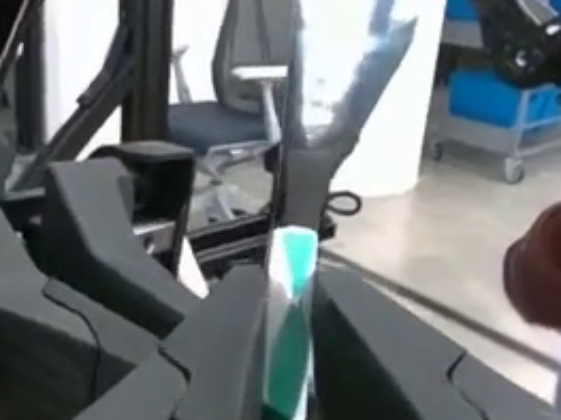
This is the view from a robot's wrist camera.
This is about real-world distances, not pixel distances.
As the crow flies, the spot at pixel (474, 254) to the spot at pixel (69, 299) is 9.7 ft.
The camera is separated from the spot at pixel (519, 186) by 12.8 ft.
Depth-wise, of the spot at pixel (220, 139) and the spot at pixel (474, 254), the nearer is the spot at pixel (220, 139).
